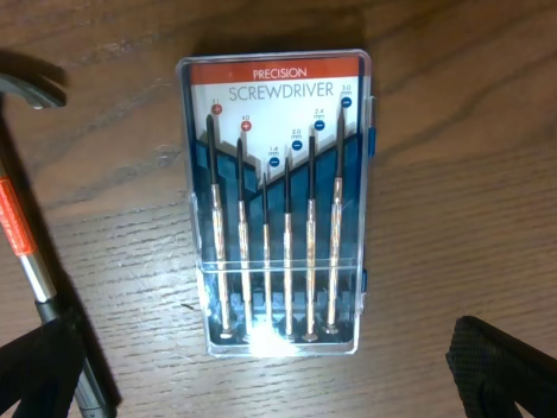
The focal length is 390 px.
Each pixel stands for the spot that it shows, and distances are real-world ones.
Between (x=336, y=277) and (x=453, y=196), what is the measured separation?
0.202ft

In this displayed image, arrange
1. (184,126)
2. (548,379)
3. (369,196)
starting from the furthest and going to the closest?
1. (369,196)
2. (184,126)
3. (548,379)

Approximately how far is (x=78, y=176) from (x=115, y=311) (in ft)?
0.23

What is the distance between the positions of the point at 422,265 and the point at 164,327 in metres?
0.13

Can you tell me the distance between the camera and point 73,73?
0.15 meters

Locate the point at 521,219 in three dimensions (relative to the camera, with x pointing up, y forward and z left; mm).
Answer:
(-5, 174, -108)

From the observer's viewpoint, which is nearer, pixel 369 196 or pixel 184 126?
pixel 184 126

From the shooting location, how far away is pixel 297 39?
0.482ft

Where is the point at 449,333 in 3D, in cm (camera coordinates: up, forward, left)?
(-6.2, 19.5, -8.5)

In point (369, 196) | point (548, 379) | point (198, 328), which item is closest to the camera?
point (548, 379)

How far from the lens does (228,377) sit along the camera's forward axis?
20.2 cm

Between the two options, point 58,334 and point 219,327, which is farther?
point 219,327

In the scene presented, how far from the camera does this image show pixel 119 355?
0.643ft

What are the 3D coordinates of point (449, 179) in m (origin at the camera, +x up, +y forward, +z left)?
(0.012, 0.167, -0.073)

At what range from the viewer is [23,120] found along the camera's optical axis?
0.15m

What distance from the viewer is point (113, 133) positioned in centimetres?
15.7

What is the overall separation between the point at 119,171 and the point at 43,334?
0.09 meters

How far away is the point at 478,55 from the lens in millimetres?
150

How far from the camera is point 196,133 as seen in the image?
0.506 feet

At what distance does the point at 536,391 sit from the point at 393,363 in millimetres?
144

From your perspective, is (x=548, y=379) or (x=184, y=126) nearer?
(x=548, y=379)

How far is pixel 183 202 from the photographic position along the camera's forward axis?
6.63 inches

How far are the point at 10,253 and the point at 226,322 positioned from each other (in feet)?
0.35
